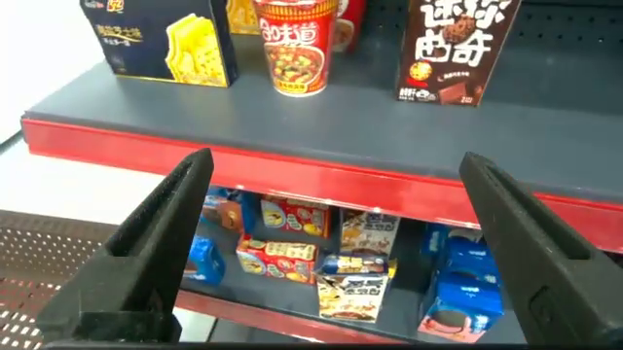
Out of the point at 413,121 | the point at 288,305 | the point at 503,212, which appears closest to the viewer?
the point at 503,212

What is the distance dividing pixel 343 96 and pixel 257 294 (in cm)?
42.0

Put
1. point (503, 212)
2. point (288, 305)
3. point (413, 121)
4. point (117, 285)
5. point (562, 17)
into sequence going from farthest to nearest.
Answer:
1. point (288, 305)
2. point (562, 17)
3. point (413, 121)
4. point (503, 212)
5. point (117, 285)

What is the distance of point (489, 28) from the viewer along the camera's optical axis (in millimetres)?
285

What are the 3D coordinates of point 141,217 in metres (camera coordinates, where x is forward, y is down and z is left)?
(0.086, 0.010, 0.046)

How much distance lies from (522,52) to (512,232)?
45.7cm

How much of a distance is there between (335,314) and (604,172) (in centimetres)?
42.4

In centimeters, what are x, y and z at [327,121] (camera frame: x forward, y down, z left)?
(32.5, -6.1, -1.7)

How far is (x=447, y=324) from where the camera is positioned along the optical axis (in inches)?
20.31

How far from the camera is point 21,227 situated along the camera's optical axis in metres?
0.295

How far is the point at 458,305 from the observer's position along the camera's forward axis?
0.475 meters

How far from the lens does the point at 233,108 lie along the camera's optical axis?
0.343 meters

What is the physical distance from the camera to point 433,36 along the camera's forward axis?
296 mm

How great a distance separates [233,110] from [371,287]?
1.095 feet

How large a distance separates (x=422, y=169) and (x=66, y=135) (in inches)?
14.05

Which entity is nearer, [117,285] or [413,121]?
[117,285]

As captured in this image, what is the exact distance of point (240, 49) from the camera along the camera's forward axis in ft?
1.437

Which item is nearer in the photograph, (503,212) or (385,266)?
(503,212)

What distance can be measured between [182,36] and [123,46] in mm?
81

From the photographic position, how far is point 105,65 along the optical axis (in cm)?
41.0

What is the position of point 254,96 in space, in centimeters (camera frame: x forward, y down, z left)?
(35.7, -9.4, 6.3)

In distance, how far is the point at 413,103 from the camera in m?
0.348
